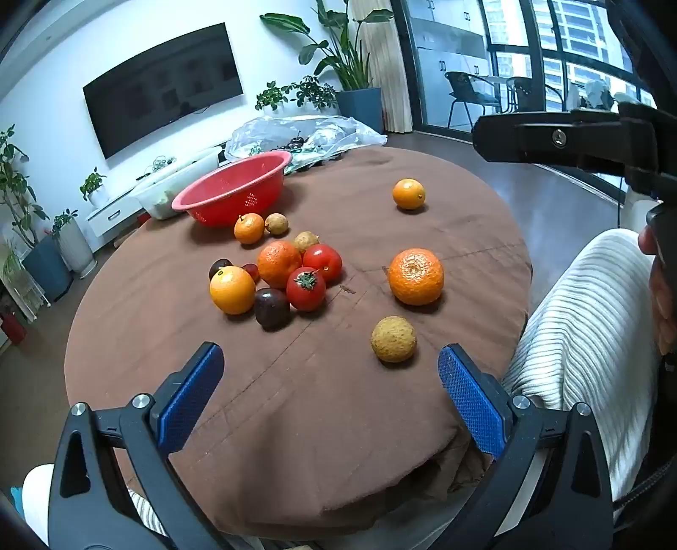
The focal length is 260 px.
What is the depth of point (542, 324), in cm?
15.8
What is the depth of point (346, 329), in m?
0.179
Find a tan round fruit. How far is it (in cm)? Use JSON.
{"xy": [393, 336], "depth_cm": 14.4}
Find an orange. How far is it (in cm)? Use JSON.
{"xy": [417, 272], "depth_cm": 16.7}
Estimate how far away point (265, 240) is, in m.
0.298
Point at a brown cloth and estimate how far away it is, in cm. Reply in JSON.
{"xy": [311, 440], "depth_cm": 12.2}
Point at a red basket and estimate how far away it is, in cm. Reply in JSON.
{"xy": [248, 186], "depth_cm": 28.9}
